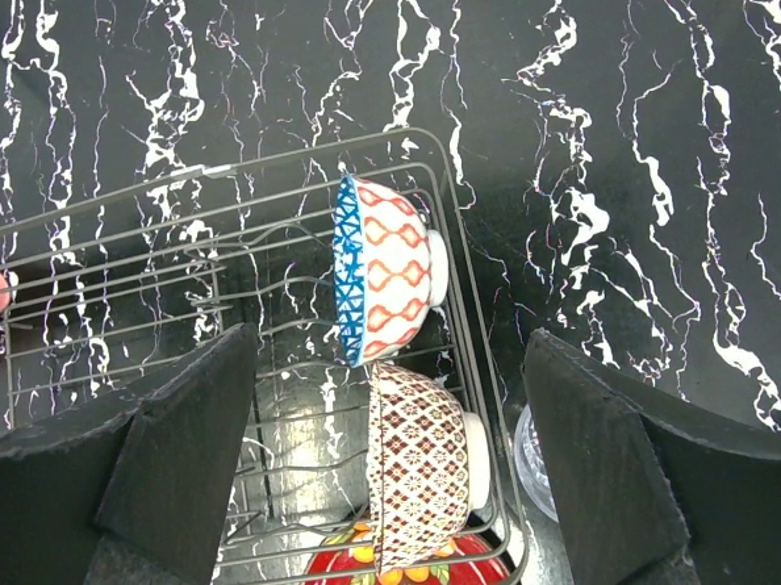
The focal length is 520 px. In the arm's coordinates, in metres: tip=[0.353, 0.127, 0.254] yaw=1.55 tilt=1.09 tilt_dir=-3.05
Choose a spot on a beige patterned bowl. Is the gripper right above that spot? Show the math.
Beige patterned bowl: pixel (429, 476)
Going straight down, the gripper lands at: (454, 367)
Error right in the image ≈ -0.005 m
Error up in the image ≈ -0.057 m
Image right, in the arm's axes = (cos(yaw), sin(yaw)) = (cos(1.55), sin(1.55)) = (0.021, 1.000)
Image up, in the arm's axes = (-sin(yaw), cos(yaw)) = (-1.000, 0.021)
Move = error right × image right + error up × image up = -0.005 × (0.021, 1.000) + (-0.057) × (-1.000, 0.021) = (0.057, -0.006) m
Target = tip + move = (0.353, 0.127) + (0.057, -0.006) = (0.410, 0.121) m
Distance to move = √(0.057² + (-0.006)²) = 0.057 m
Lined up (within 0.02 m)? 0.057 ≥ 0.02, so no
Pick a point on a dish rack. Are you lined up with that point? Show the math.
Dish rack: pixel (163, 270)
Going straight down, the gripper lands at: (454, 367)
Error right in the image ≈ -0.244 m
Error up in the image ≈ 0.083 m
Image right, in the arm's axes = (cos(yaw), sin(yaw)) = (cos(1.55), sin(1.55)) = (0.021, 1.000)
Image up, in the arm's axes = (-sin(yaw), cos(yaw)) = (-1.000, 0.021)
Move = error right × image right + error up × image up = -0.244 × (0.021, 1.000) + 0.083 × (-1.000, 0.021) = (-0.088, -0.242) m
Target = tip + move = (0.353, 0.127) + (-0.088, -0.242) = (0.265, -0.115) m
Distance to move = √((-0.088)² + (-0.242)²) = 0.258 m
Lined up (within 0.02 m)? 0.258 ≥ 0.02, so no
